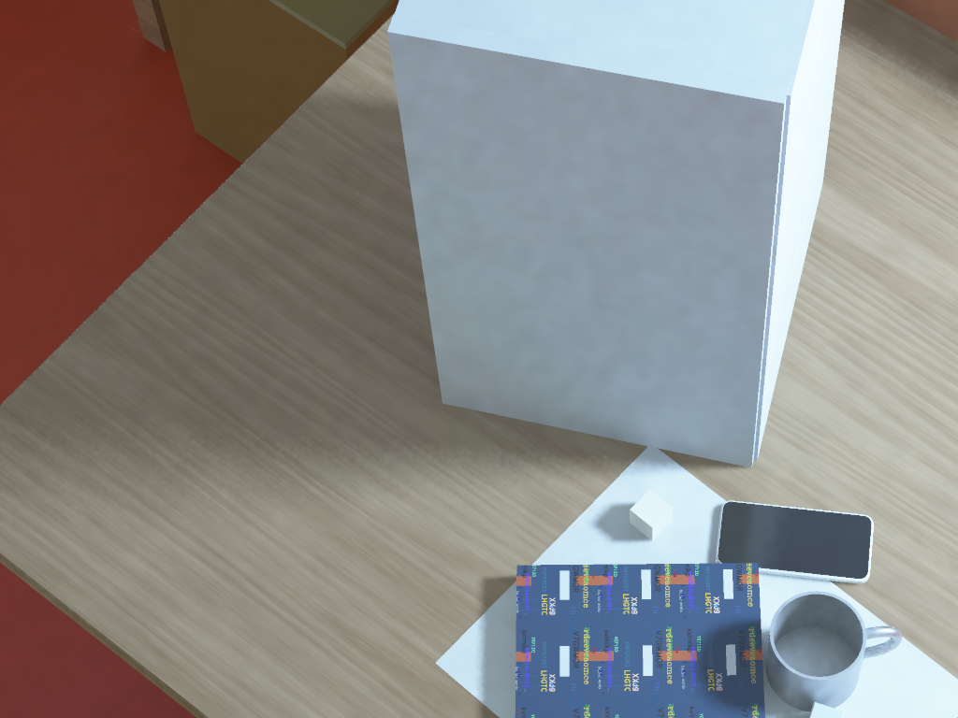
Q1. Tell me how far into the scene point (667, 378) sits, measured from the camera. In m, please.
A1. Around 2.23 metres.

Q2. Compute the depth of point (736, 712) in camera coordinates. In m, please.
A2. The camera is 2.19 metres from point (736, 712).

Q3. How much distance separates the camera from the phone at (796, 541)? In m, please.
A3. The depth is 2.29 metres.

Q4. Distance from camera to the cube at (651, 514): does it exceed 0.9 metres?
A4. Yes.

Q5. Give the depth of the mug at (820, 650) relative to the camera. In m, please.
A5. About 2.24 metres.

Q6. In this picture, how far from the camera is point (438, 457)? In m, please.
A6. Roughly 2.37 metres from the viewpoint.

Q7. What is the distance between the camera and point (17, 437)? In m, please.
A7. Its depth is about 2.41 metres.

